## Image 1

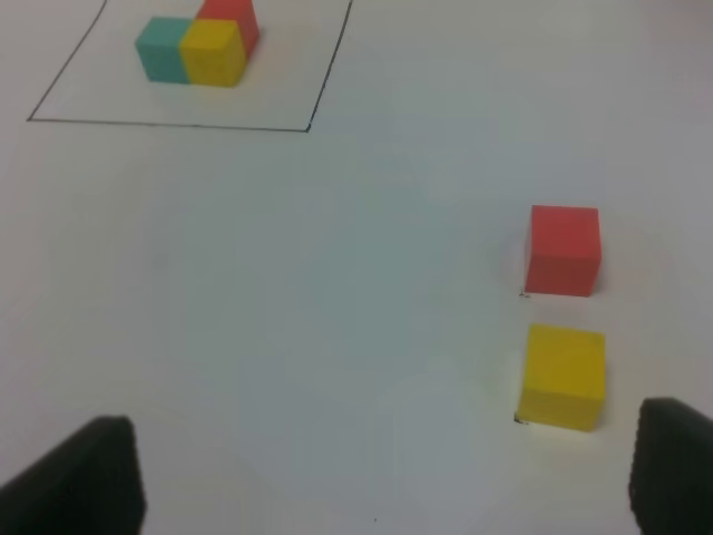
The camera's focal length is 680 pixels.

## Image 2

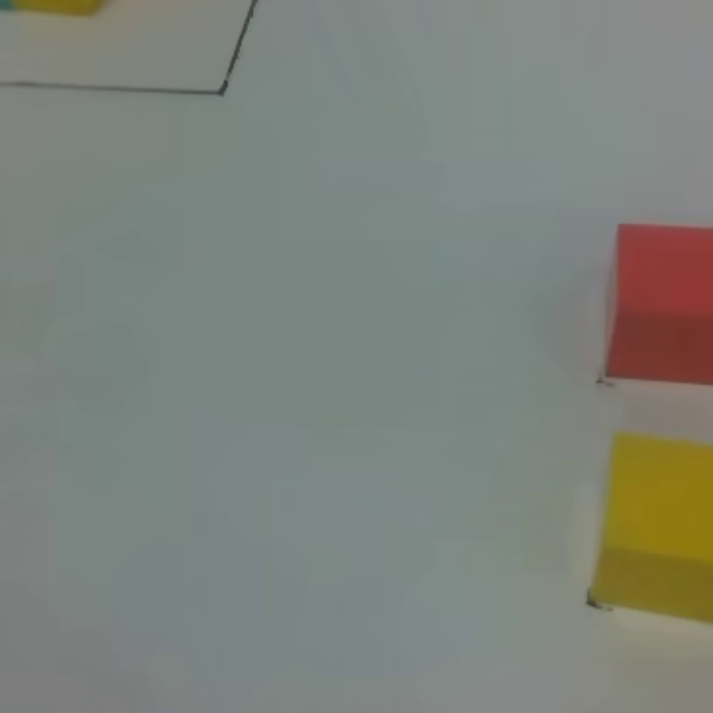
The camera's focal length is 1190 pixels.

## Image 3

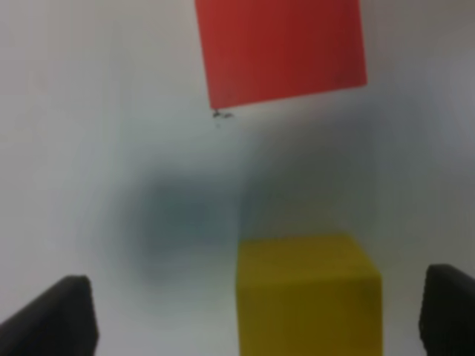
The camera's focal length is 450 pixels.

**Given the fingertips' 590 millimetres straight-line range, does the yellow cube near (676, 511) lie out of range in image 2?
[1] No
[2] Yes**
1

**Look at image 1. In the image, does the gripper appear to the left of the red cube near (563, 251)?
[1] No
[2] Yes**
2

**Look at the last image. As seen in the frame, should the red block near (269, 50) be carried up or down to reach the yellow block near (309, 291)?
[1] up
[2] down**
2

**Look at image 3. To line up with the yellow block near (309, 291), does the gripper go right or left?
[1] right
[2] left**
1

